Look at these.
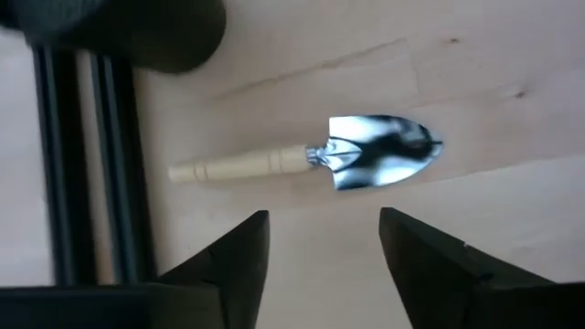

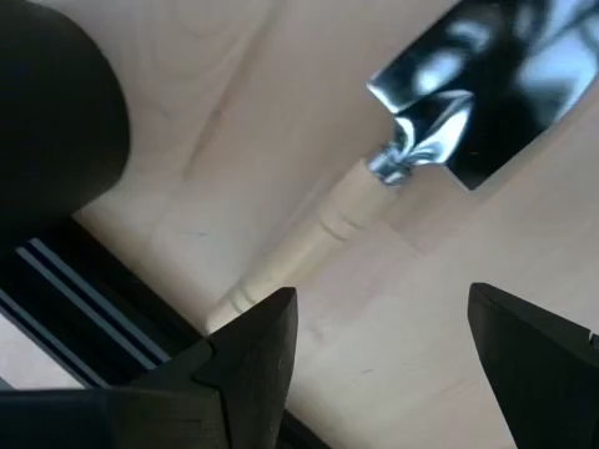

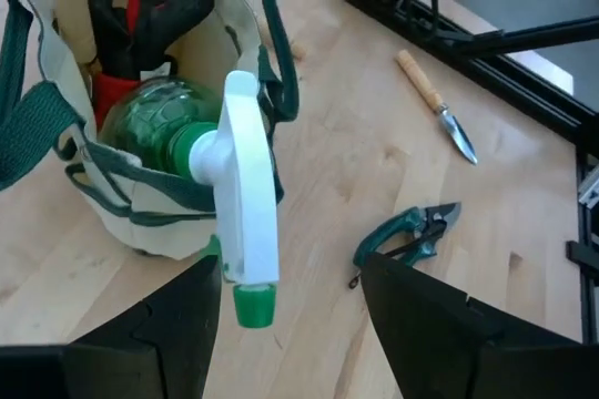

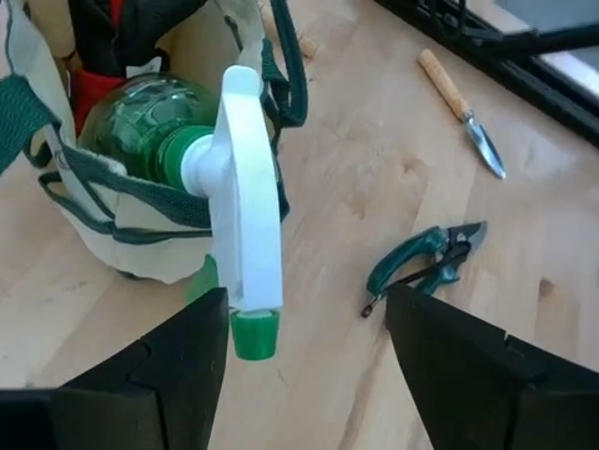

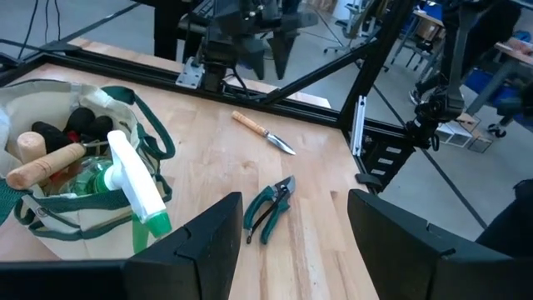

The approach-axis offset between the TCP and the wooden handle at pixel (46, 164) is 89mm.
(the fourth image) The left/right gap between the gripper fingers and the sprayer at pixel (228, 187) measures 22mm to the left.
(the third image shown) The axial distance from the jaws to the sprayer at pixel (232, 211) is 21mm.
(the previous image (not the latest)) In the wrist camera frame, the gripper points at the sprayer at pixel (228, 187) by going up.
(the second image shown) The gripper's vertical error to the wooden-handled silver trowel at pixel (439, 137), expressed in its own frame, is 41mm up.
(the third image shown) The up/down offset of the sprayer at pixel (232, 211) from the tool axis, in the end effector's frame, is 10mm up.
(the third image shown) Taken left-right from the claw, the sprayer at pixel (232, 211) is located 18mm to the left.
